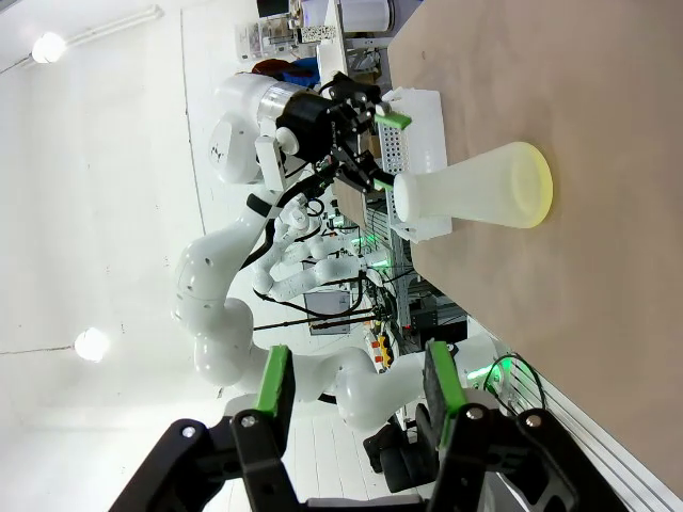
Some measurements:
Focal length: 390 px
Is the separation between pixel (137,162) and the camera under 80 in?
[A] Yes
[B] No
[B]
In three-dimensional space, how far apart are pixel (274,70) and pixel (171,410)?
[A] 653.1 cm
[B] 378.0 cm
[B]
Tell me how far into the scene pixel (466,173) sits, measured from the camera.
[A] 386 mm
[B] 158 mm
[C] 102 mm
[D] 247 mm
[A]
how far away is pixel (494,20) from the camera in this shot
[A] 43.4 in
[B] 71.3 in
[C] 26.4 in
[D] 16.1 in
[D]
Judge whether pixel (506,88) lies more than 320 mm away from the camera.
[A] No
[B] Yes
[B]
